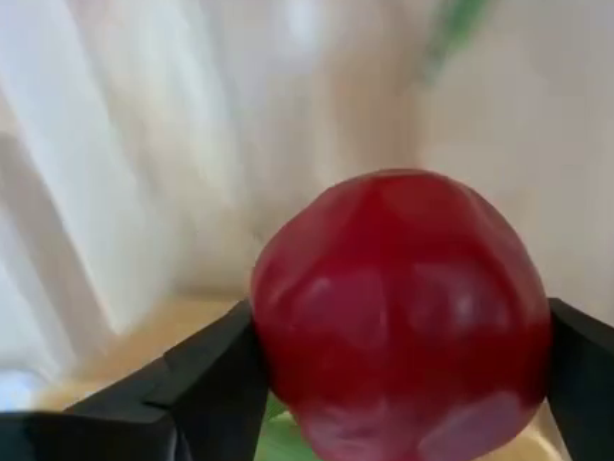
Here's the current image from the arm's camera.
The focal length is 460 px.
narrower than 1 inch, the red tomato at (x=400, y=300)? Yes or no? No
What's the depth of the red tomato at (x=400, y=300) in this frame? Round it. 8 centimetres
